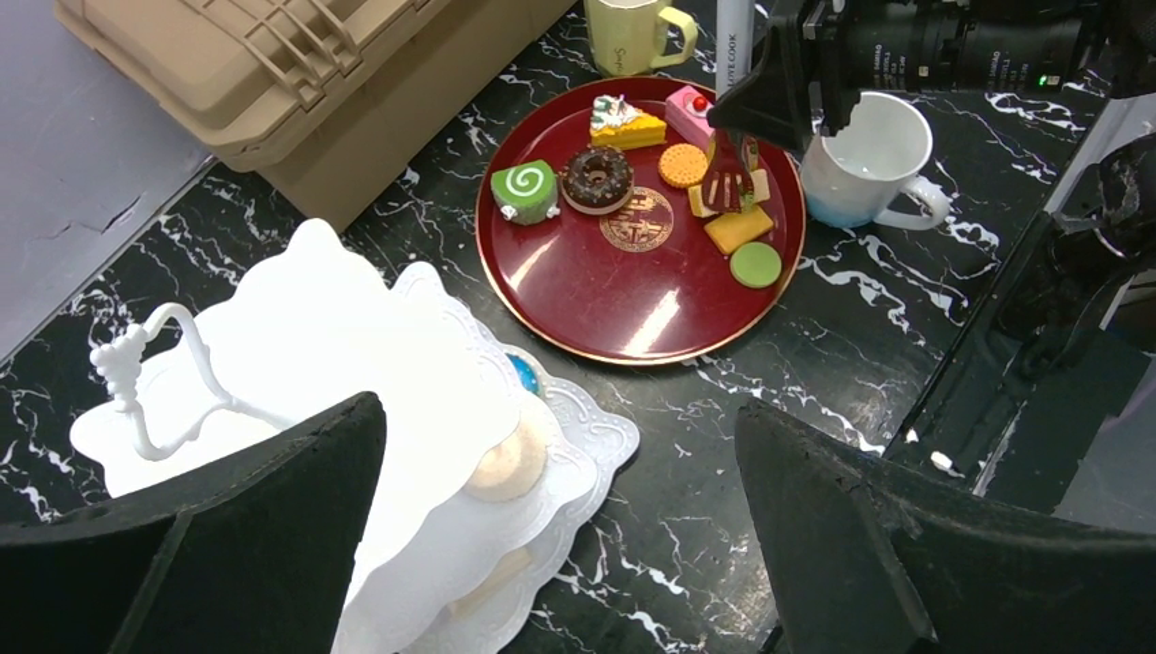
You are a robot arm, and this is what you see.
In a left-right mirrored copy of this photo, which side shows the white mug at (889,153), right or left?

left

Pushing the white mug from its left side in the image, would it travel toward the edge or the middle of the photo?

the edge

